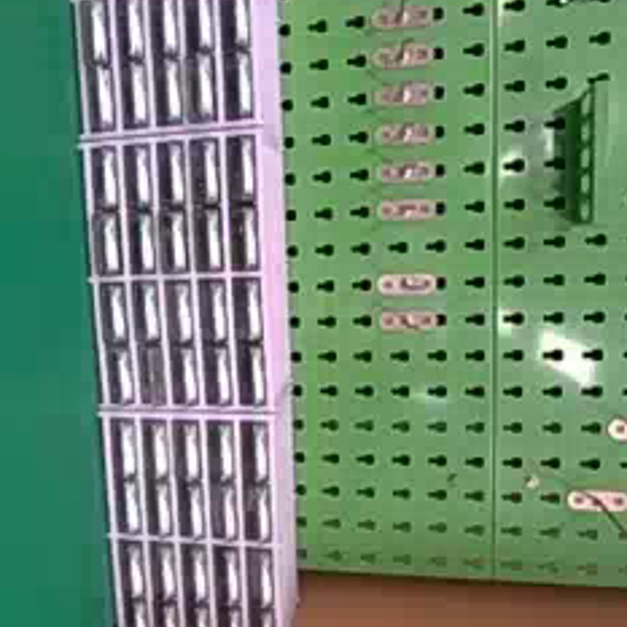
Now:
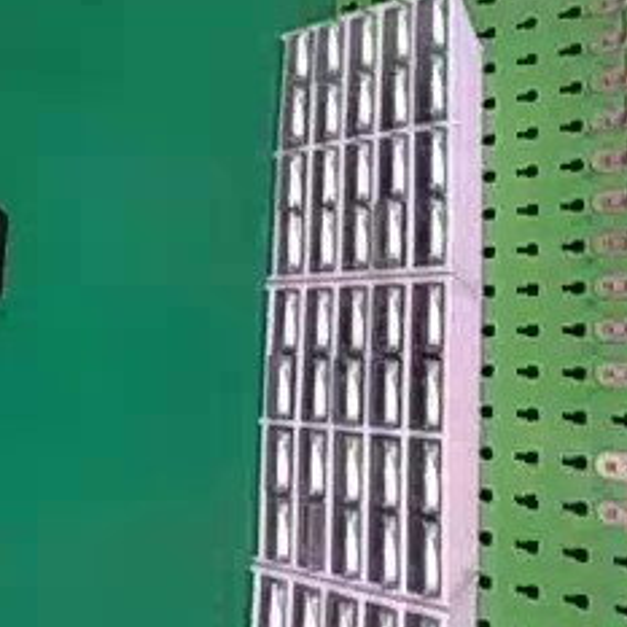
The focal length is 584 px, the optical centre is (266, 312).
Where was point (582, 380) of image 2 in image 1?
[366, 217]
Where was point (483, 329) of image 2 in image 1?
[285, 178]
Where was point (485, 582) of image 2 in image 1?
[297, 390]
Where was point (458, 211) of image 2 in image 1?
[262, 64]
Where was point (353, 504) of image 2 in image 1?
[188, 343]
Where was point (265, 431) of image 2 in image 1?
[96, 289]
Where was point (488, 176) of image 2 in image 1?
[284, 30]
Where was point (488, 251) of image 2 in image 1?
[287, 104]
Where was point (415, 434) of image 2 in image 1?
[237, 275]
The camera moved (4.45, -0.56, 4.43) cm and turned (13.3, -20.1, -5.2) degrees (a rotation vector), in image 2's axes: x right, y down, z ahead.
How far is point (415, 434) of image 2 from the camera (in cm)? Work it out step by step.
Match in image 1: (237, 275)
Lens distortion: small
Without the rotation = (237, 275) rotated by (-13.3, 20.1, 5.2) degrees = (446, 421)
Shift in x = 446 − 415 = 31 px
Pixels from centre = 446 − 266 = 180 px
Depth = (focal length × move right − pixels from centre × move ahead) / shift = (584 × 4.45 − 180 × 4.43) / 31 = (2598.8 − 797.4) / 31 = 1801.4 / 31 = 58.1 cm
